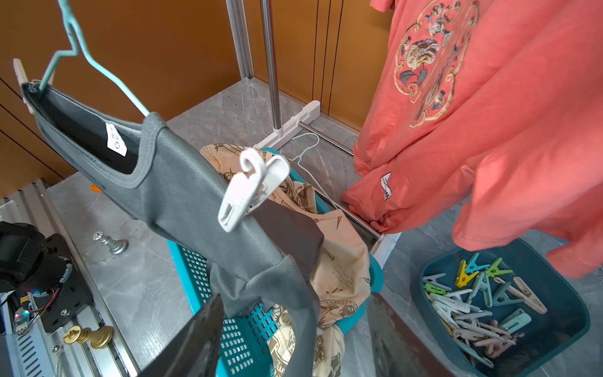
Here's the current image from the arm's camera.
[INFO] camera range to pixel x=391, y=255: 45.2 cm
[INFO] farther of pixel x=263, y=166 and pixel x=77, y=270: pixel x=77, y=270
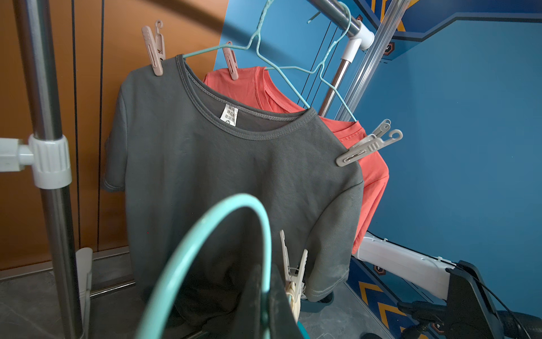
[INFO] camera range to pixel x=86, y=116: 36.7 cm
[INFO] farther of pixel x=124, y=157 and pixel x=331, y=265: pixel x=124, y=157
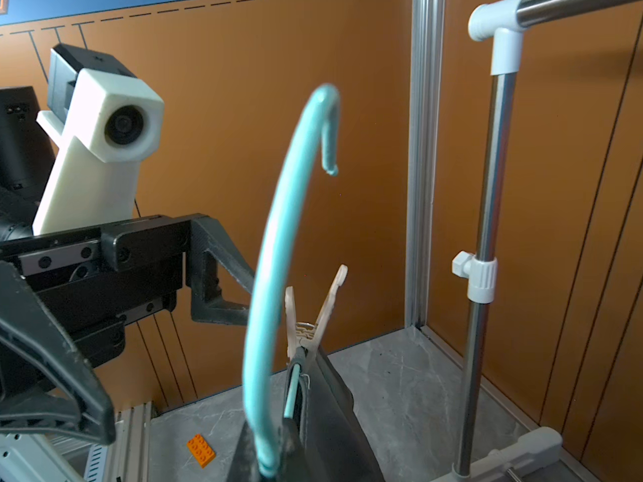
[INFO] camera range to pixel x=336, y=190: 75.6 cm
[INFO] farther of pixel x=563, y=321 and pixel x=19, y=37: pixel x=563, y=321
